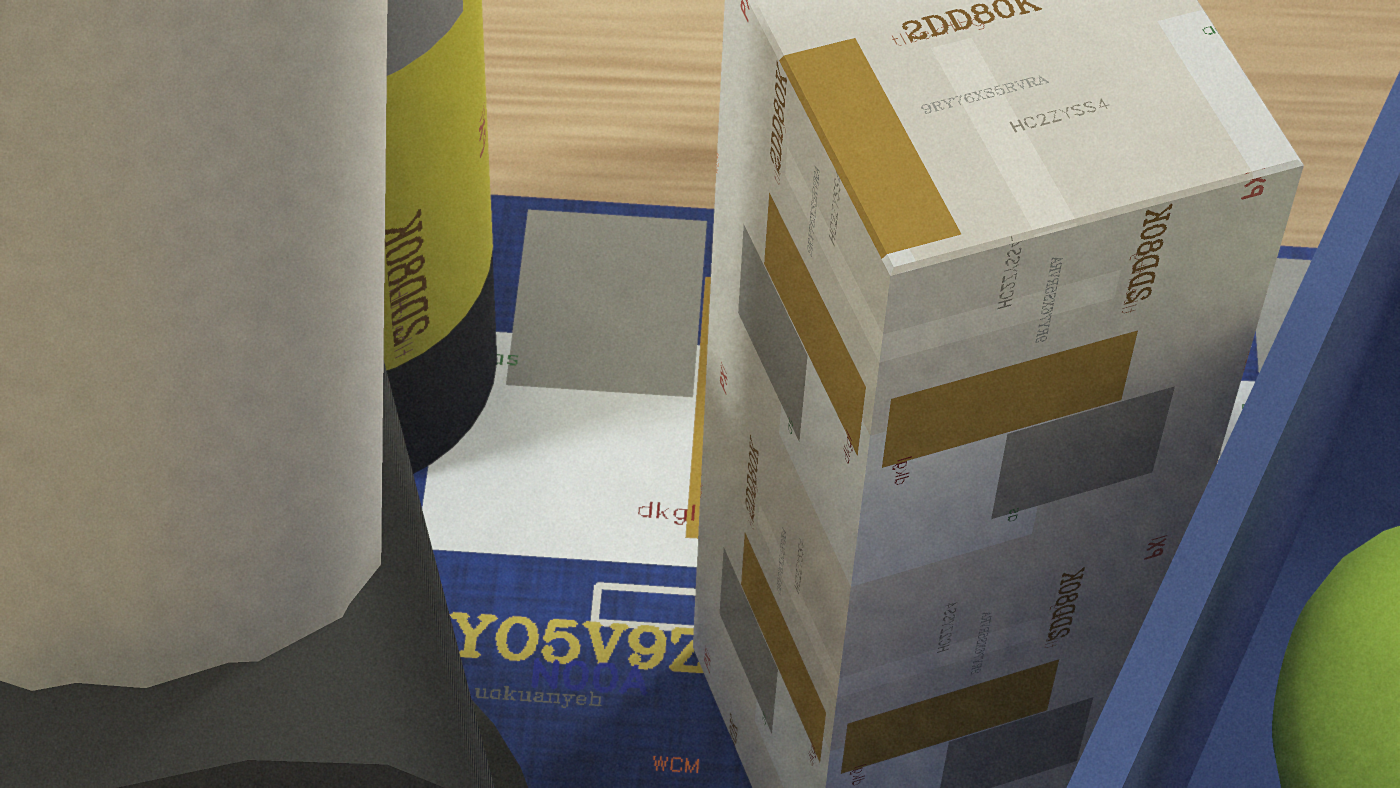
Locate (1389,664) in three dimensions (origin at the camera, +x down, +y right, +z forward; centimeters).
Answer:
(3.9, 9.9, 41.8)

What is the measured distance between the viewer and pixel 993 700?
20.85 inches

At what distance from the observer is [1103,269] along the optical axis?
0.433m

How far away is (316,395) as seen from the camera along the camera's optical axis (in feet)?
1.271

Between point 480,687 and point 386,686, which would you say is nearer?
point 386,686

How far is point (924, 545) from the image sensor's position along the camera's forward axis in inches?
18.80

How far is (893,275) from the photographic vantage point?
1.363ft

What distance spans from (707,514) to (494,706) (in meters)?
0.071

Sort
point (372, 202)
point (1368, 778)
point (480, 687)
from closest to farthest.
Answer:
1. point (372, 202)
2. point (1368, 778)
3. point (480, 687)

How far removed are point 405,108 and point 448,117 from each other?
0.016 m

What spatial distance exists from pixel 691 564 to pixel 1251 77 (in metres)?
0.205

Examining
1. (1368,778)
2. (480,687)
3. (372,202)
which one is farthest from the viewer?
(480,687)

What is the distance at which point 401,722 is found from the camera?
16.95 inches

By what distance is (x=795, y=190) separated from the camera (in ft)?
1.476

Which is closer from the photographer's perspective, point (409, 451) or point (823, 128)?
point (823, 128)

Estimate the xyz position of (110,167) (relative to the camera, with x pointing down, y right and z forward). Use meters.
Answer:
(-0.026, -0.067, 0.331)

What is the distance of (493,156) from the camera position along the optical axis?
2.295 ft

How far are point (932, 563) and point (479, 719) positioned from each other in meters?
0.119

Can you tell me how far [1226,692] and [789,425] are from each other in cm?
15.8

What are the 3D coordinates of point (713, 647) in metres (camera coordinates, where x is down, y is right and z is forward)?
(0.052, 0.003, 0.593)

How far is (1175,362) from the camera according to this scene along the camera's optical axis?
0.461 metres

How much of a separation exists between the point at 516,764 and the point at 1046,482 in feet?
0.449

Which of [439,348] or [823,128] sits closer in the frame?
[823,128]
